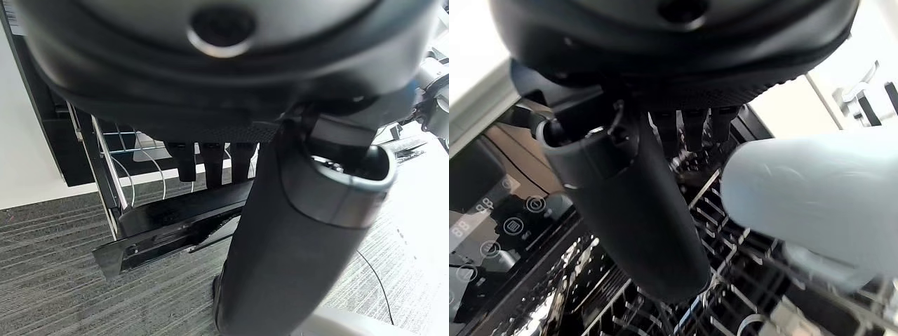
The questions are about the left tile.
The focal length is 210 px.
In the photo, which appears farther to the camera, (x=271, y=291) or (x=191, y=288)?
(x=191, y=288)

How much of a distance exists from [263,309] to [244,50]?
94 millimetres

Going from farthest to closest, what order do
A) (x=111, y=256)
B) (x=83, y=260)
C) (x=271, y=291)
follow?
(x=83, y=260), (x=111, y=256), (x=271, y=291)

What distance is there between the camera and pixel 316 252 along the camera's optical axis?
70 millimetres

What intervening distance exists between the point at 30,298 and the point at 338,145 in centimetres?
74.9

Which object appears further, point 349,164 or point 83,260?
point 83,260

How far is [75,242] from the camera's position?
1.915ft

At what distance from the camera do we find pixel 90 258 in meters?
0.587

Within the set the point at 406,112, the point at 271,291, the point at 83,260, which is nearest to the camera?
the point at 406,112

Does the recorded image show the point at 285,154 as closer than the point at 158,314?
Yes

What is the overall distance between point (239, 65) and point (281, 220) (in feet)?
0.154

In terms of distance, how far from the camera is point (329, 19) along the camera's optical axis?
4.2cm

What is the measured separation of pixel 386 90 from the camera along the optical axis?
0.054m

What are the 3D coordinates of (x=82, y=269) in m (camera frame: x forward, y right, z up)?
(0.570, -0.405, -0.248)

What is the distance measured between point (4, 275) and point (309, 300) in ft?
2.428

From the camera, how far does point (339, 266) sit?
0.236 ft

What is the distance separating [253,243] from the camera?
8.0 centimetres

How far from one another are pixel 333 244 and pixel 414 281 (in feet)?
5.234

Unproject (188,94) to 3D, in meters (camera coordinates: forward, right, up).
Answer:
(0.054, -0.011, 0.021)

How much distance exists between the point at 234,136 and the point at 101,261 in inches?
5.09

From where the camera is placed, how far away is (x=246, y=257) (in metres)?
0.084

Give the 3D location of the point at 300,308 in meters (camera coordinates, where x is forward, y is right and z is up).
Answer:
(0.085, 0.026, -0.052)

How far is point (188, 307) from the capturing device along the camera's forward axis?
2.134ft
